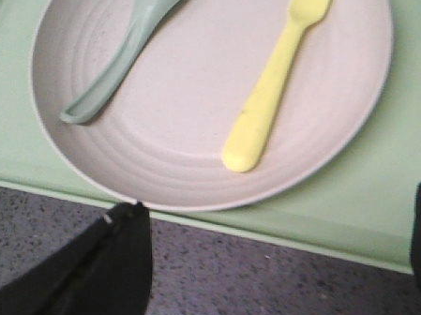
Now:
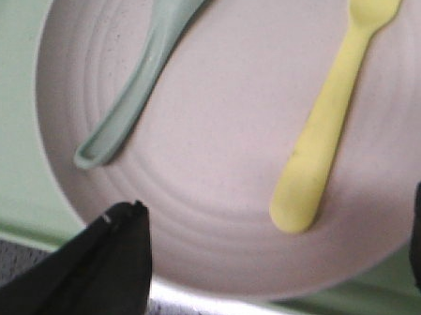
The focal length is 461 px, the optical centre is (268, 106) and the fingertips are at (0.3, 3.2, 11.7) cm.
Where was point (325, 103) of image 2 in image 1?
[267, 76]
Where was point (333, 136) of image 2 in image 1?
[273, 98]
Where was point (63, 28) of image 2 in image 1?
[58, 22]
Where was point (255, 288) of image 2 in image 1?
[203, 204]
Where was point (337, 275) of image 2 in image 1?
[269, 189]
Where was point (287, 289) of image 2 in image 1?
[229, 202]
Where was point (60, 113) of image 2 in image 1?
[51, 82]
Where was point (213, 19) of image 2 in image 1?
[181, 20]
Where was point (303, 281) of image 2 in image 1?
[243, 197]
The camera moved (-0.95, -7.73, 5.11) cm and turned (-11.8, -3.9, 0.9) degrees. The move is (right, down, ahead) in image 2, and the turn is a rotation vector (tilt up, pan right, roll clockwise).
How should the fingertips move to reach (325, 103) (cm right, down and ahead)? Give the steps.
Same point in image 1: (267, 76)
Lens distortion: small
With the camera's turn undone = (267, 76) rotated by (11.8, 3.9, -0.9) degrees = (298, -22)
Parallax in y = -22 - 103 = -125 px
Pixels from centre = -22 - 106 = -128 px
Depth = (focal length * move down - pixels from centre * move ahead) / parallax = (461 * (-7.73) - (-128) * 5.11) / (-125) = (-3563.53 - (-654.08)) / (-125) = -2909.45 / (-125) = 23.3 cm
Right of the camera = (x - centre x) * depth / focal length = (325 - 268) * 23.3 / 461 = 2.9 cm
Down from the camera = (y - centre y) * depth / focal length = (103 - 106) * 23.3 / 461 = -0.2 cm
From the fingertips = (right, down, depth) - fingertips = (2.9, -0.2, 23.3) - (0.3, 3.2, 11.7) = (2.6, -3.4, 11.6) cm
Between the fingers? no
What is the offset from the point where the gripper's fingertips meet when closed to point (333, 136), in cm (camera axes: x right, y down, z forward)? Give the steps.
Same point in image 1: (273, 98)
Lens distortion: small
With the camera's turn undone = (273, 98) rotated by (11.8, 3.9, -0.9) degrees = (304, 1)
Parallax in y = 1 - 136 = -135 px
Pixels from centre = 1 - 106 = -105 px
Depth = (focal length * move down - pixels from centre * move ahead) / parallax = (461 * (-7.73) - (-105) * 5.11) / (-135) = (-3563.53 - (-536.55)) / (-135) = -3026.98 / (-135) = 22.4 cm
Right of the camera = (x - centre x) * depth / focal length = (333 - 268) * 22.4 / 461 = 3.2 cm
Down from the camera = (y - centre y) * depth / focal length = (136 - 106) * 22.4 / 461 = 1.5 cm
From the fingertips = (right, down, depth) - fingertips = (3.2, 1.5, 22.4) - (0.3, 3.2, 11.7) = (2.9, -1.7, 10.7) cm
Between the fingers? no
